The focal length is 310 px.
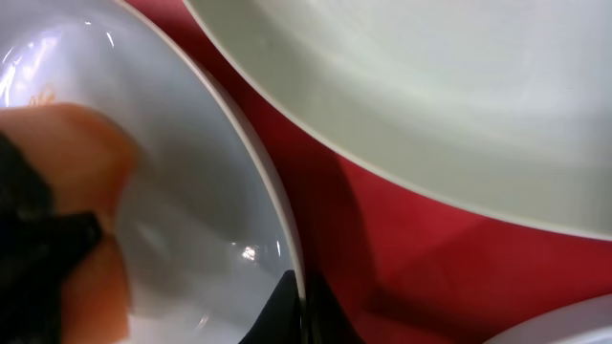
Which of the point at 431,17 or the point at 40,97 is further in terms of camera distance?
the point at 40,97

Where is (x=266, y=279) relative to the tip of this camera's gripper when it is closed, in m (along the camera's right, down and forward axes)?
(-0.012, 0.000, 0.006)

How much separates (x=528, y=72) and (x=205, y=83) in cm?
7.7

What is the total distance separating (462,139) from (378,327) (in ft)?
0.207

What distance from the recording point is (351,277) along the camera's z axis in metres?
0.094

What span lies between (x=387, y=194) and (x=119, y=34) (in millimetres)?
96

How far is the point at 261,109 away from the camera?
0.091 metres

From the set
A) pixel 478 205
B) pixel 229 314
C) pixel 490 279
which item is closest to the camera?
pixel 478 205

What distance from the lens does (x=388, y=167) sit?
61 mm

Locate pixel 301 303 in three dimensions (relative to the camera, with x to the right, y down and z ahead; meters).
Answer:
(0.000, 0.034, 0.080)

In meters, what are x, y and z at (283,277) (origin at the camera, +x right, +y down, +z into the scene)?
(-0.005, 0.029, 0.085)

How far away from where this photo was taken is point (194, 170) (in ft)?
0.332

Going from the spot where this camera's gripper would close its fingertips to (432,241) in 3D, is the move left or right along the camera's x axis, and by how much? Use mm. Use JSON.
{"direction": "right", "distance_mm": 35}

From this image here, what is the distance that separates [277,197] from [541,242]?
0.067 metres

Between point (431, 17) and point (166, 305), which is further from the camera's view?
point (166, 305)

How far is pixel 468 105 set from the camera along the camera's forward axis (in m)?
0.067

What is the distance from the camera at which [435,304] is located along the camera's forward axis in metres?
0.087

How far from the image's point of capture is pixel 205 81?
0.086 metres

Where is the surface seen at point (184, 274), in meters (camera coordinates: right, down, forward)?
(-0.044, 0.039, 0.114)

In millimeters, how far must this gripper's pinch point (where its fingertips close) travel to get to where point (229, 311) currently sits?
34

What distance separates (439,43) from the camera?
6.6 centimetres

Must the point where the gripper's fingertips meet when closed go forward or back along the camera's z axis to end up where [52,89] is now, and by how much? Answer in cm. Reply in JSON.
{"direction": "forward", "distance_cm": 2.3}

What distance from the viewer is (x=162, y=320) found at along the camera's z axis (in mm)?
123

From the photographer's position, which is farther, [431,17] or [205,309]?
[205,309]

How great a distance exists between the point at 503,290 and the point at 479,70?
0.183ft

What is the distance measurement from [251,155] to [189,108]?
0.026m

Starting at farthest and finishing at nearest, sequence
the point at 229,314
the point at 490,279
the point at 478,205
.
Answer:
1. the point at 229,314
2. the point at 490,279
3. the point at 478,205
